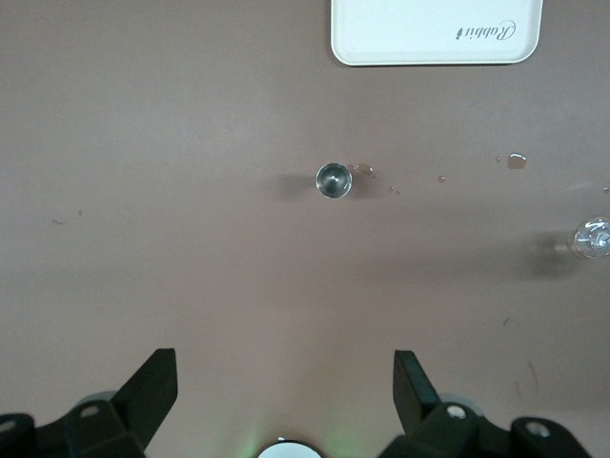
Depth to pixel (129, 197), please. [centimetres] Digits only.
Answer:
63.0
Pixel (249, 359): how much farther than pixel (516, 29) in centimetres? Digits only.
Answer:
12.9
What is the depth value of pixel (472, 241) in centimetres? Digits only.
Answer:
61.6
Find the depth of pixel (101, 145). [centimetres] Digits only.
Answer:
61.4
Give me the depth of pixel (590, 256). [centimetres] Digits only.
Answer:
61.1
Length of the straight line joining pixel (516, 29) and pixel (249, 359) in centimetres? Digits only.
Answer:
69.3
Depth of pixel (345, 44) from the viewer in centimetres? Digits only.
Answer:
56.3
